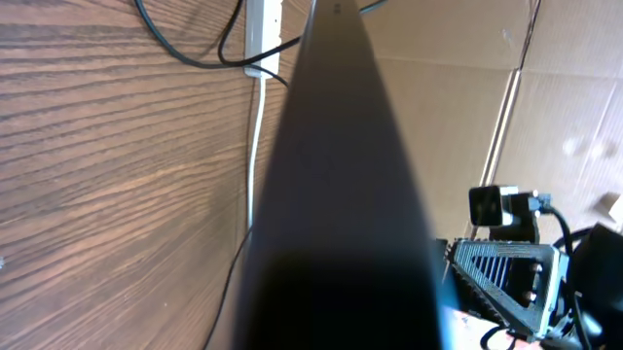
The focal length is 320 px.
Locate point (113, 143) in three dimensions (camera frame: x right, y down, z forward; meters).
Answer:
(-0.143, -0.023, 0.226)

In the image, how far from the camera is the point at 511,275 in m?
0.233

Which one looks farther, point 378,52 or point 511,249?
point 378,52

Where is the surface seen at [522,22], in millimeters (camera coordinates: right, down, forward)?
(451, -328, 672)

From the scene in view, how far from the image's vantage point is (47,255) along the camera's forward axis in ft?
0.631

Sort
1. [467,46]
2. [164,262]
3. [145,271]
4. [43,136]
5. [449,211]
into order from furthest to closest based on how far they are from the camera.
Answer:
[449,211], [467,46], [164,262], [145,271], [43,136]

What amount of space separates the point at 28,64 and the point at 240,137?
0.834 feet

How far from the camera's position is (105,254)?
0.235 m

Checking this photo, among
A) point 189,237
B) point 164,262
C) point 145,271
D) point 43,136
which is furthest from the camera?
point 189,237

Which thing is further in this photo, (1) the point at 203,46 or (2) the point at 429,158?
(2) the point at 429,158

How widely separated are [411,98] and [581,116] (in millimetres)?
364

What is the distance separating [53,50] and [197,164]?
16.6cm

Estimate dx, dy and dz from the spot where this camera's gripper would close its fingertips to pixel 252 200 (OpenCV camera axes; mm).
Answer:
(-91, 5, 390)

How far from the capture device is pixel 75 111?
19.5 centimetres

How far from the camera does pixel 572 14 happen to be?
64.5cm

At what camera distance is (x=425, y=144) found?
78.1 centimetres

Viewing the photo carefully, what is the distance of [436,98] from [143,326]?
0.789 m

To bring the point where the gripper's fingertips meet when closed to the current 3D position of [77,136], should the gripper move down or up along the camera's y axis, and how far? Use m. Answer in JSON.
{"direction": "up", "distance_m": 0.058}

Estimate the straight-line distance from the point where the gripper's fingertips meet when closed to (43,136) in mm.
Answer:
184

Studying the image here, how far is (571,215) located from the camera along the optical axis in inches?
29.22

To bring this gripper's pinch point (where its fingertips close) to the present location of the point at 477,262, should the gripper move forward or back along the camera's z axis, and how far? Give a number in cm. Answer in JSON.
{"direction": "forward", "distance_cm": 13.6}

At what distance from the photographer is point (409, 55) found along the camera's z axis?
29.32 inches

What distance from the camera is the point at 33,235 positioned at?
0.183 m

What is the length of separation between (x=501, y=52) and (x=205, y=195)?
2.305 ft

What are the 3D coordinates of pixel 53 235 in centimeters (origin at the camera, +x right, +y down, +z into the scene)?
(-16.1, 3.7, 19.4)

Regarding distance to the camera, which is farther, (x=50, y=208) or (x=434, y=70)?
(x=434, y=70)

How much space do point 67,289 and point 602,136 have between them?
0.945m
